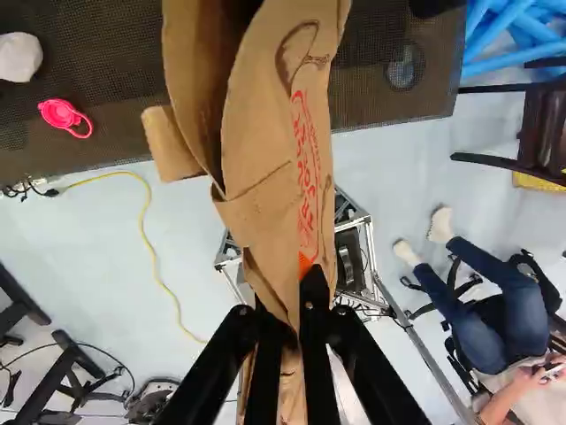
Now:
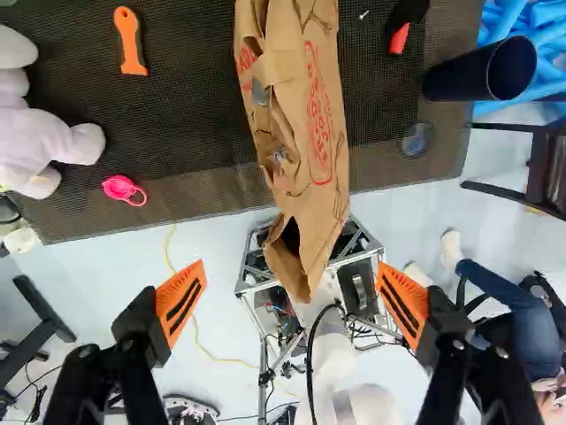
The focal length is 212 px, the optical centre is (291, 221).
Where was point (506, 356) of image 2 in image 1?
on the gripper
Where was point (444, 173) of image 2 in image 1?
[434, 112]
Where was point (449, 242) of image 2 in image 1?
[440, 218]
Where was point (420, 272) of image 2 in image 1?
[410, 251]
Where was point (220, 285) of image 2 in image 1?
[202, 263]
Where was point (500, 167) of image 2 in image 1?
[491, 139]
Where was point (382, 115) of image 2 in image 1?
[365, 32]
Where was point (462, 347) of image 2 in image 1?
on the gripper
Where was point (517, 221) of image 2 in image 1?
[507, 198]
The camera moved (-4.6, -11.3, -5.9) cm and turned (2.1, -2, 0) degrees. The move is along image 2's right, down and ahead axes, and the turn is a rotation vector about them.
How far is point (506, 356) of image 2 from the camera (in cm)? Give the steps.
In image 1: it moves with the camera, so can't triangulate
Depth ≈ 9.4 cm
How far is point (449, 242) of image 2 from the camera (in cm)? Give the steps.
In image 1: (440, 218)
Lens distortion: small
Corrected for the turn = (440, 218) rotated by (-2.1, 2, 0) degrees = (451, 226)
Parallax in y = 226 - 242 = -16 px
Pixels from centre = 226 - 221 = 5 px
Depth = (focal length * move down - pixels from centre * move ahead) / parallax = (212 * (-11.3) - 5 * (-5.9)) / (-16) = (-2395.6 - (-29.5)) / (-16) = -2366.1 / (-16) = 147.9 cm
